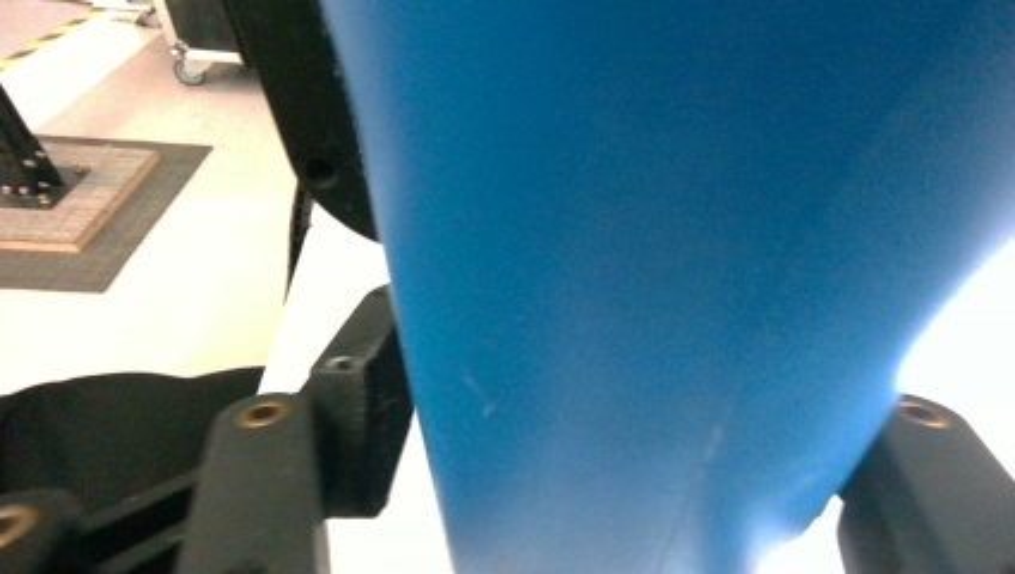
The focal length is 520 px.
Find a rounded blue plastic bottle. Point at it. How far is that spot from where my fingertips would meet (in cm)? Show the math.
Where the fingertips would meet: pixel (547, 326), depth ≈ 11.2 cm
Rounded blue plastic bottle: pixel (693, 185), depth ≈ 3.8 cm
Ahead = object depth − fingertip depth = 3.8 − 11.2 = -7.4 cm
Right of the fingertips ≈ 0.5 cm
Down from the fingertips ≈ -1.6 cm
Total distance = √(ahead² + right² + down²) = √((-7.4)² + 0.5² + (-1.6)²) = 7.6 cm
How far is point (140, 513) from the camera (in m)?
0.062
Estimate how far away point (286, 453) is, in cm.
6.6
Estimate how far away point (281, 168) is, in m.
1.439
